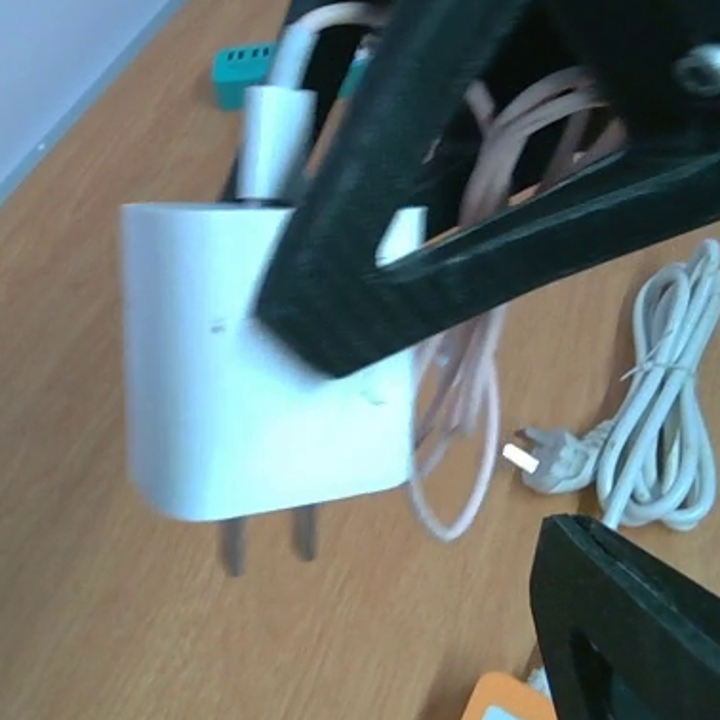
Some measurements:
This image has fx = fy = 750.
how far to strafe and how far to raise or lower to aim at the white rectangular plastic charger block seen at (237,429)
Adjust 0.3 cm left and 1.1 cm up.

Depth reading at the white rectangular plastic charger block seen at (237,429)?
10.1 cm, roughly.

